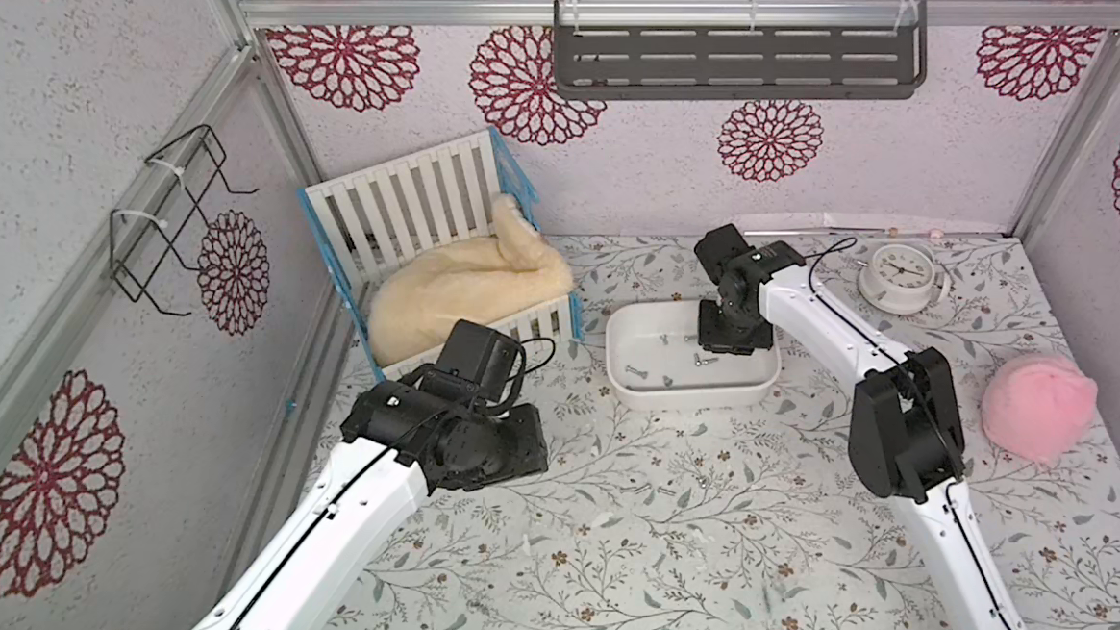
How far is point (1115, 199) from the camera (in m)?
1.038
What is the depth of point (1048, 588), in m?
0.861
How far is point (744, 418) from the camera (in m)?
1.015
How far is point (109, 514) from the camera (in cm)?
74.8
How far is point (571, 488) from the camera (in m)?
0.950
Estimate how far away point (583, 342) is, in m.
1.101
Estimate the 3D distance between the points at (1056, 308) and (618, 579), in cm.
82.1
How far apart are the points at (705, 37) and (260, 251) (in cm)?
70.0
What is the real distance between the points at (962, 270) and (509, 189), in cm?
75.9
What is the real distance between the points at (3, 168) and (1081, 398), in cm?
118.1
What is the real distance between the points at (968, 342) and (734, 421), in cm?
39.7
